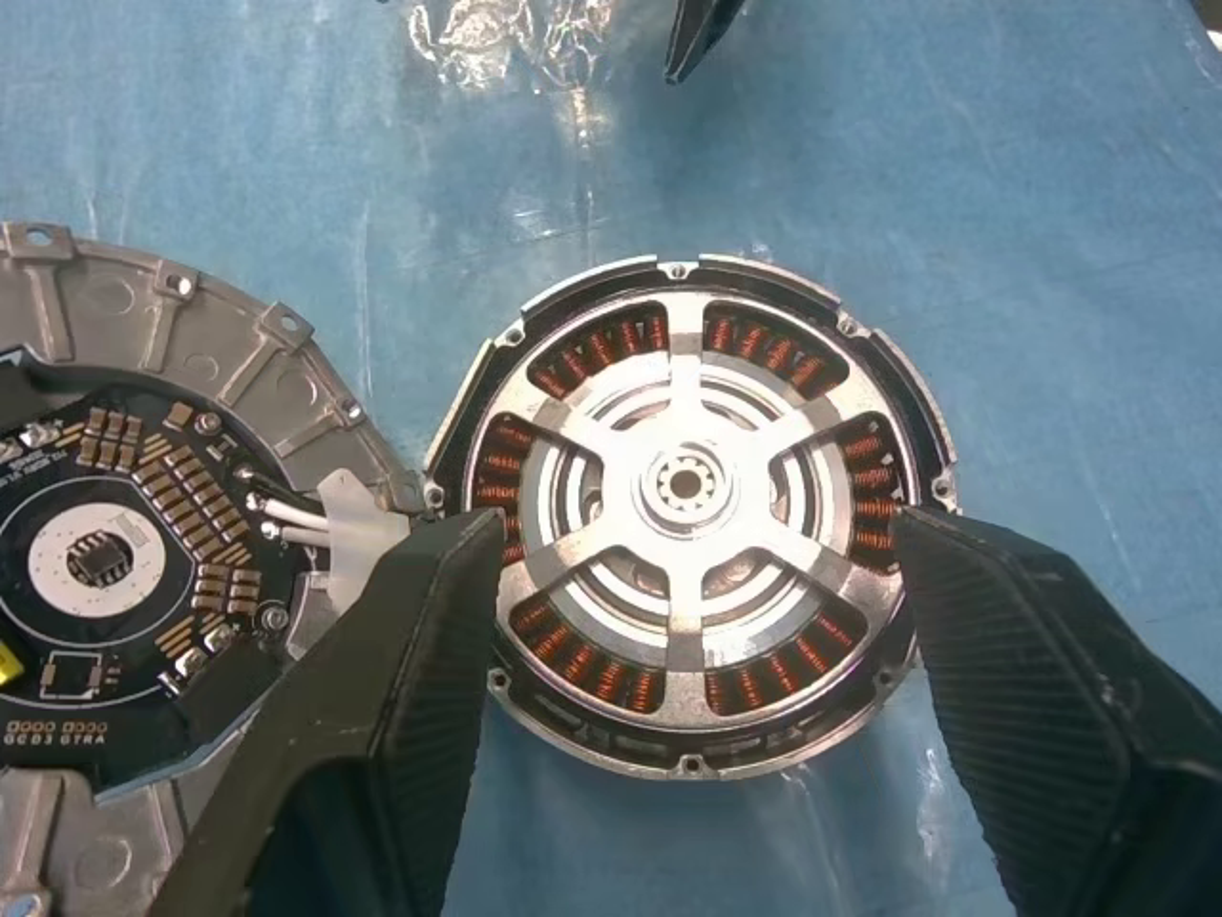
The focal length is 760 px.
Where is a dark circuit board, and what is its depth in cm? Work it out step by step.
Location: (105, 574)
Edges: (152, 386), (152, 768)
Apparent size = 768 − 386 = 382 px
Actual size ≈ 5.4 cm
Distance = focal length × actual size / apparent size = 760 × 5.4 / 382 = 10.7 cm
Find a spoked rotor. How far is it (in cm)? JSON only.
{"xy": [684, 482], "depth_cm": 13.2}
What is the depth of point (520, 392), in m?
0.139
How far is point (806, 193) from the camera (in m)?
0.184
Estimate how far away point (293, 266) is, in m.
0.186
